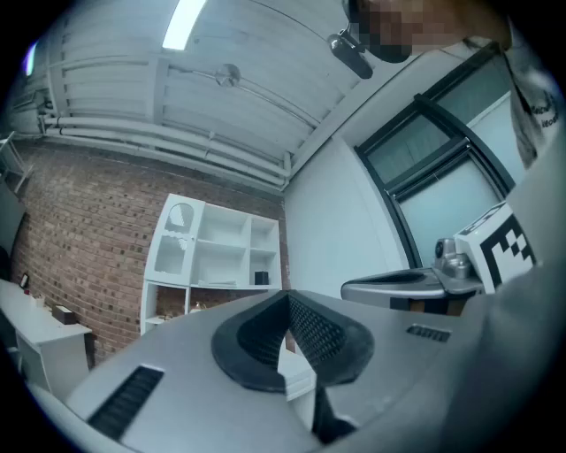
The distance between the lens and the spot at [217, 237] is 46.8 inches.
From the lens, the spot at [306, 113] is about 50.0 inches away.
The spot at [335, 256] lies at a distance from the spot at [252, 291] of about 33.1 inches.
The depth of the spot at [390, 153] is 42.8 inches.
